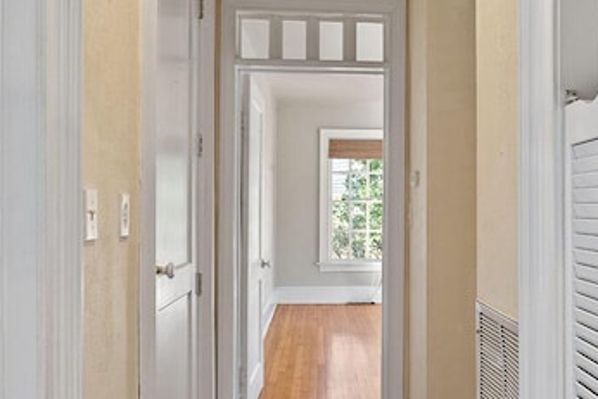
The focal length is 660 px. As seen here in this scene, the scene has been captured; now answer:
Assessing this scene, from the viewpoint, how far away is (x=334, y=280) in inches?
326

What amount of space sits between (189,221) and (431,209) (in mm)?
1066

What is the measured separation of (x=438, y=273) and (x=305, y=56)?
1.46 metres

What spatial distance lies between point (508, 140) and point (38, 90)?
1.11m

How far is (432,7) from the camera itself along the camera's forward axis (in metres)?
2.95

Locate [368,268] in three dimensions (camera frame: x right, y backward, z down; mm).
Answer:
(893, -8277, 872)

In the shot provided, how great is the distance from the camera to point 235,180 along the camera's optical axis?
3.56 metres

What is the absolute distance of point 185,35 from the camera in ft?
9.62

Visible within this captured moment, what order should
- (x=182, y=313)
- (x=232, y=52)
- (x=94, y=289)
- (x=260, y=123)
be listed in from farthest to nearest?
(x=260, y=123) > (x=232, y=52) > (x=182, y=313) > (x=94, y=289)

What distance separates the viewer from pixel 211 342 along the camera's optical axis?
3.27 m

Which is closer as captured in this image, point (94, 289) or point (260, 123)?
point (94, 289)

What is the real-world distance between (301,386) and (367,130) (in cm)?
425

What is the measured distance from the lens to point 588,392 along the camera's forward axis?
48.9 inches

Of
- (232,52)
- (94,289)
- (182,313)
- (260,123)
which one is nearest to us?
(94,289)

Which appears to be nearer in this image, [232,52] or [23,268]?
[23,268]

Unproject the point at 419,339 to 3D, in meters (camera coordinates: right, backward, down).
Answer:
(0.57, -3.09, 0.67)

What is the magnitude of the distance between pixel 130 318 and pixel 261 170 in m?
3.38

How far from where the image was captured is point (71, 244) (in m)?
1.40

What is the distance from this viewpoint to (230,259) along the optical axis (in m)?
3.46

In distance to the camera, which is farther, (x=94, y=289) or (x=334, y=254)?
(x=334, y=254)

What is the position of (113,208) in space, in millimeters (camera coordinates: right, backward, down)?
(-473, -1778, 22)

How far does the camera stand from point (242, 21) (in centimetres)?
381

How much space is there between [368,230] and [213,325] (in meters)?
5.16
